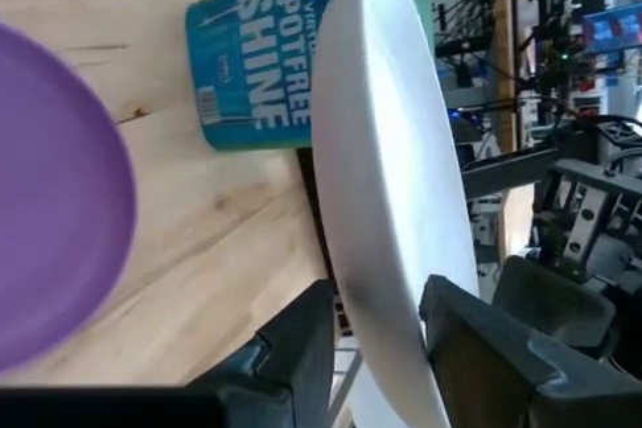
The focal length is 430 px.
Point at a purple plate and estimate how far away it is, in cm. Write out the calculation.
Position in the image: (23, 194)
Opposite edges: (23, 36), (23, 361)
Size in pixels = 361 - 36 = 325 px
Physical size: about 19.1 cm
Distance = focal length * physical size / size in pixels = 430 * 19.1 / 325 = 25.3 cm
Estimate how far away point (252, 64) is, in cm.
35.3
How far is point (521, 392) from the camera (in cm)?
6.1
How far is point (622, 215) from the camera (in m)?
0.22
